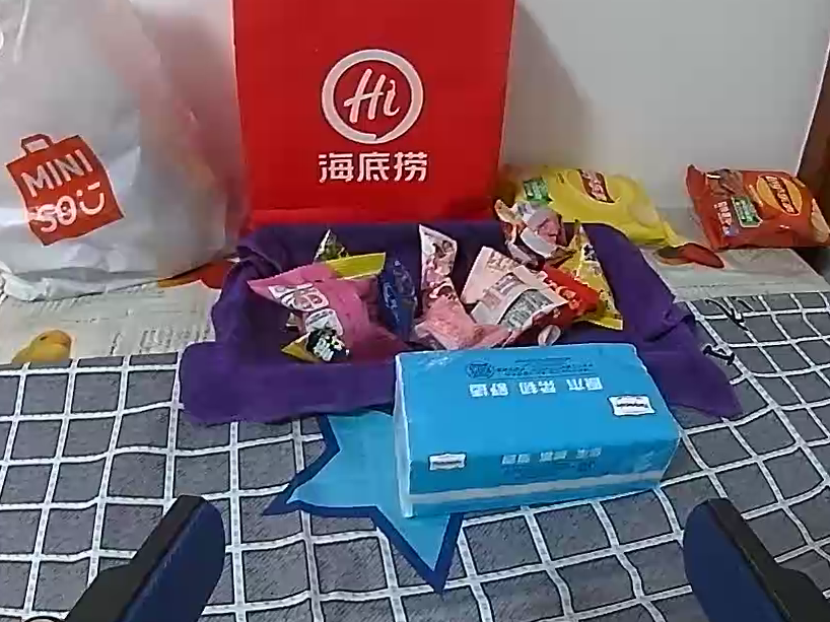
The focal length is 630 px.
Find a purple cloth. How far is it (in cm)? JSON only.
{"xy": [236, 377], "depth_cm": 38.0}
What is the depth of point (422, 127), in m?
0.514
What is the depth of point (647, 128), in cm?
66.6
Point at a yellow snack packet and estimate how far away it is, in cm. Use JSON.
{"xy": [579, 194], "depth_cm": 61.9}
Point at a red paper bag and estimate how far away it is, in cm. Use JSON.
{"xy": [371, 66], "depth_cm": 47.5}
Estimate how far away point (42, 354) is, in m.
0.429
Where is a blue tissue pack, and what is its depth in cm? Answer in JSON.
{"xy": [495, 427], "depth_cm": 33.0}
